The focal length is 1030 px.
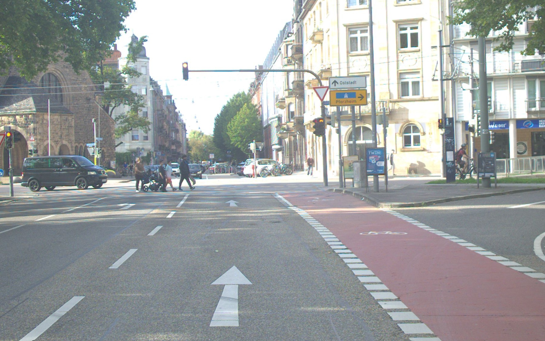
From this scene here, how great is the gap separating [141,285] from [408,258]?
175 inches

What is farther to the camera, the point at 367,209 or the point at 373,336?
the point at 367,209

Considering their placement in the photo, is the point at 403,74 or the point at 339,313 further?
the point at 403,74

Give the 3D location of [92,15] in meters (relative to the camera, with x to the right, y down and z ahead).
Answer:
(-8.00, -6.82, 45.62)

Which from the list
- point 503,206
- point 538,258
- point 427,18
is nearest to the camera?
point 538,258

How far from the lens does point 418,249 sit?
1652 centimetres

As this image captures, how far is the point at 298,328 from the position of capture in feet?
30.1

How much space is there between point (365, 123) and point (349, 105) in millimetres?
37845

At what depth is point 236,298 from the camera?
36.6 ft

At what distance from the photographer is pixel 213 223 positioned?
23.6 meters

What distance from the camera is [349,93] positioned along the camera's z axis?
40989mm

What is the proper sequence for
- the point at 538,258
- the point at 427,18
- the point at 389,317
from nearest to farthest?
the point at 389,317 → the point at 538,258 → the point at 427,18

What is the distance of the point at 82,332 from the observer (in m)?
8.98

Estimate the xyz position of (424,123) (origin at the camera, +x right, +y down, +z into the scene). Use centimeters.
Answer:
(1137, -350, 7709)

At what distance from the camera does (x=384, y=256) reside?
15.6 m

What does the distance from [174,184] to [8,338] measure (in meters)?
38.1

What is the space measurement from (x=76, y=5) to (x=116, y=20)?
2333mm

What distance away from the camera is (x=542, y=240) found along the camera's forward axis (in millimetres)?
17766

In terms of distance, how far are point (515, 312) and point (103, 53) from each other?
134ft

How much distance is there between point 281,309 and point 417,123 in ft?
223

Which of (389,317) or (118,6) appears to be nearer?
(389,317)

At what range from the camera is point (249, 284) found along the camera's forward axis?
487 inches

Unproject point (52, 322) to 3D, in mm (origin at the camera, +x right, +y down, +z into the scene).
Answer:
(-2040, 1401, 9574)
